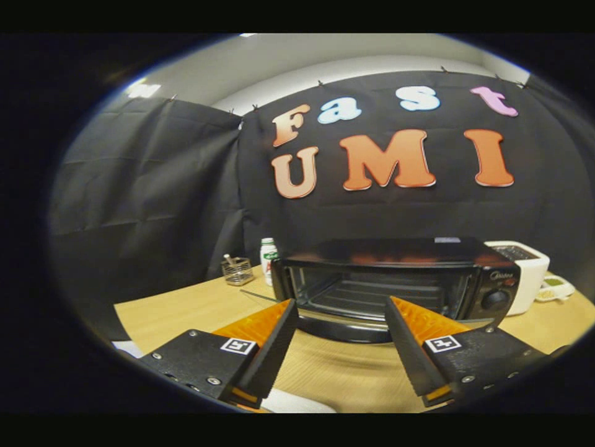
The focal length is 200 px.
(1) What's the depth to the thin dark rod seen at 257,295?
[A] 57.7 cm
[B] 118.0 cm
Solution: [A] 57.7 cm
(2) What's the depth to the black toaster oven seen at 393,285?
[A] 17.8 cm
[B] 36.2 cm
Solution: [B] 36.2 cm
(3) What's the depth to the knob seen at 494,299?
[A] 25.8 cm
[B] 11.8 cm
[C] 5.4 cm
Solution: [B] 11.8 cm
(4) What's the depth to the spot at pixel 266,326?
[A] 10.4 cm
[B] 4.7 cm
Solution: [A] 10.4 cm
